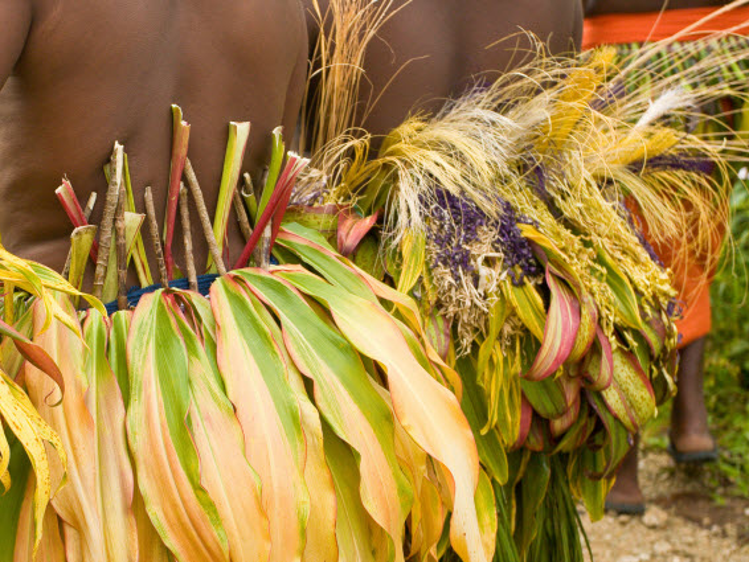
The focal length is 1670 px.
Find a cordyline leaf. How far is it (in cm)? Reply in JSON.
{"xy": [346, 402], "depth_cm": 159.0}
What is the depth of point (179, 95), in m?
1.655
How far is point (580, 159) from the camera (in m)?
1.905
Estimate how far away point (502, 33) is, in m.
1.969
